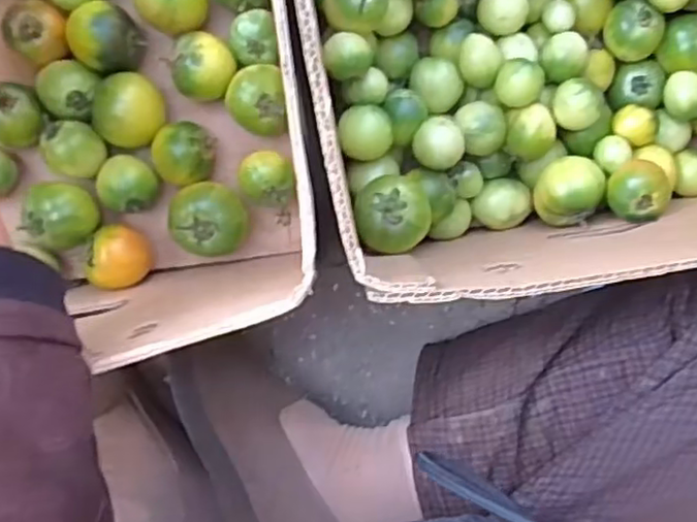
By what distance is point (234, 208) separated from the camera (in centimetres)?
47.7

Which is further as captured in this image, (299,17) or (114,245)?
(114,245)

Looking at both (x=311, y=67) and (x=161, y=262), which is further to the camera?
(x=161, y=262)

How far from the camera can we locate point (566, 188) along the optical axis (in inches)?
17.41

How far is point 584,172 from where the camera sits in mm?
441

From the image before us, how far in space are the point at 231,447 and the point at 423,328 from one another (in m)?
0.174

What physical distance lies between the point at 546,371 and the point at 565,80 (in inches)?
7.88

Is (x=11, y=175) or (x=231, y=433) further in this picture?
(x=11, y=175)

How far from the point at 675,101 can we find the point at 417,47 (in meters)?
0.187

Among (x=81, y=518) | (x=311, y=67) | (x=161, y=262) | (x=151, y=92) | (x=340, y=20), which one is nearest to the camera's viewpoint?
(x=81, y=518)

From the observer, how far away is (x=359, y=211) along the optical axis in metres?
0.421

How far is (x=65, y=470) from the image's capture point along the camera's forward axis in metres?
0.280

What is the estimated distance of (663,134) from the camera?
18.87 inches

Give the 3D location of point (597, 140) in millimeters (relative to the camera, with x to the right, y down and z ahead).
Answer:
(179, -86, 475)

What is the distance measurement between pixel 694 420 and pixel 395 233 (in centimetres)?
20.0

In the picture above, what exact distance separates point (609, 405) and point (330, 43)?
27.5cm

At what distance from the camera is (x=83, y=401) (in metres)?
0.308

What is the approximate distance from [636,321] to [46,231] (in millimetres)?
383

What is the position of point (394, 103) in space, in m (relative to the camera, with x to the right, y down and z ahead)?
(0.032, -0.103, 0.448)

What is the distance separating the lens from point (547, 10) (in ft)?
1.532

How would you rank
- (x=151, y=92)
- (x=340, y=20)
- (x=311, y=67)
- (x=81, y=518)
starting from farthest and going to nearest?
(x=151, y=92)
(x=340, y=20)
(x=311, y=67)
(x=81, y=518)

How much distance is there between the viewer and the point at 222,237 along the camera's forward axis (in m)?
0.475

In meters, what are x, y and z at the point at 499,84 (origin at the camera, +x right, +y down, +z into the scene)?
(0.101, -0.117, 0.447)
